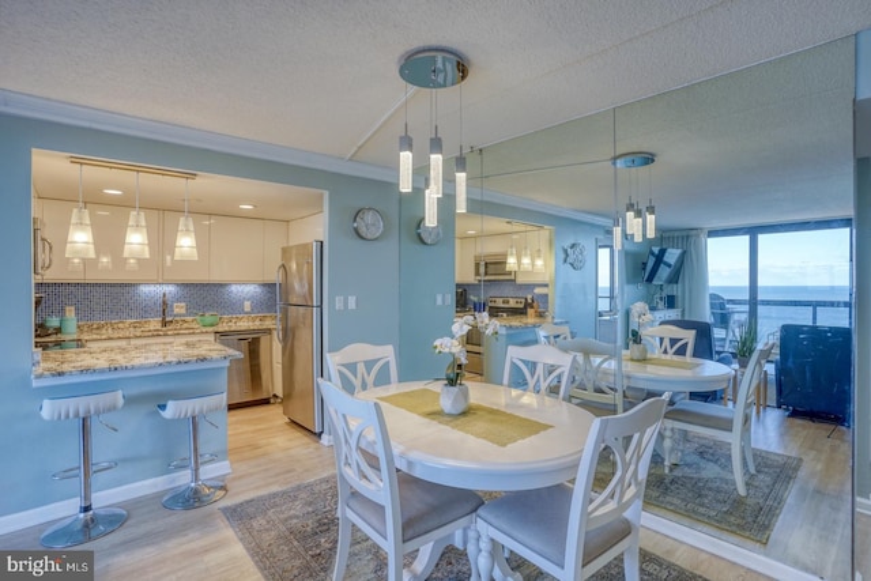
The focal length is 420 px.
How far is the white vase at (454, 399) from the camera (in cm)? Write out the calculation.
Opposite edges: (456, 384), (456, 415)
Actual size ≈ 14.2 cm
Size in pixels = 415 - 384 = 31 px
Depth = focal length × actual size / size in pixels = 420 × 14.2 / 31 = 192.4 cm
